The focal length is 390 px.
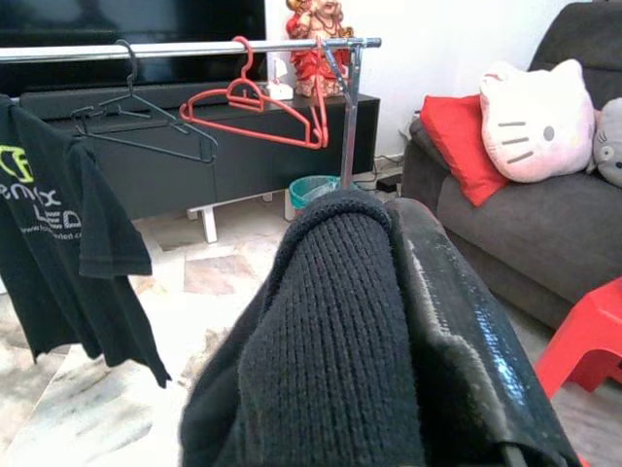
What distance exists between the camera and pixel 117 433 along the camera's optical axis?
36.01 inches

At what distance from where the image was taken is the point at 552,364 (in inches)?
31.36

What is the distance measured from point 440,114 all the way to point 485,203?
0.31 m

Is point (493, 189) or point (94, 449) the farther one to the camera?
point (493, 189)

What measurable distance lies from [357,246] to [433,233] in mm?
20

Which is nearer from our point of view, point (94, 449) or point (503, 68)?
point (94, 449)

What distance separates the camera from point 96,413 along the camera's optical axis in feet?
3.14

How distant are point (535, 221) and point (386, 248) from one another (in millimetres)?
1186

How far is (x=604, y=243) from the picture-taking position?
954 mm

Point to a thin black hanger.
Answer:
(135,113)

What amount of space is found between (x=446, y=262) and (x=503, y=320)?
13 millimetres

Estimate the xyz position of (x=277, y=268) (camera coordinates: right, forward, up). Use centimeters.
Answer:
(-0.6, 7.3, -0.7)

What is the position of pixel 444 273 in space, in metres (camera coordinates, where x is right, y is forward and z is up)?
(0.023, 0.067, -0.008)

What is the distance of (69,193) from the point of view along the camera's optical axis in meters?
0.65

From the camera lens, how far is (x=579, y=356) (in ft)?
2.48

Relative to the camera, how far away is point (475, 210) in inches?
48.23

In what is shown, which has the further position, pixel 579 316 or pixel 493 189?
pixel 493 189

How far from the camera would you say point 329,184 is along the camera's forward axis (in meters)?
1.58
